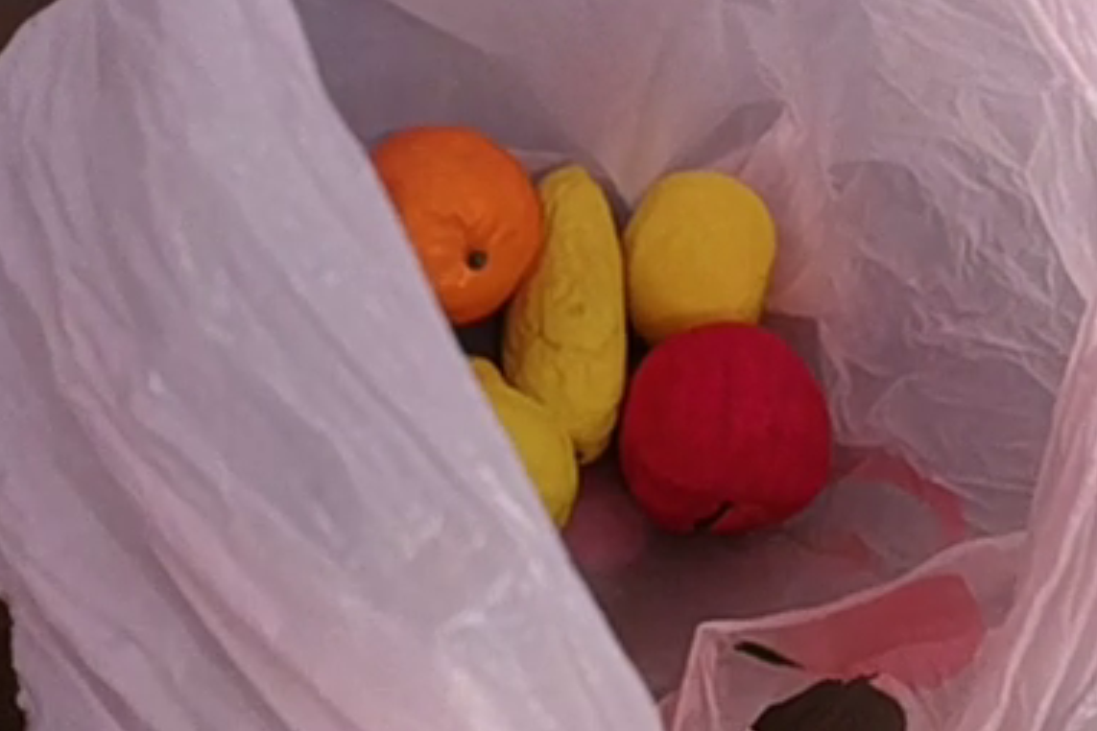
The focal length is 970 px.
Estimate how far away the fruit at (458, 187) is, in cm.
34.2
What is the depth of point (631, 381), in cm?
34.6
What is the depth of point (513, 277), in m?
0.337
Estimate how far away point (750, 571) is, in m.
0.349
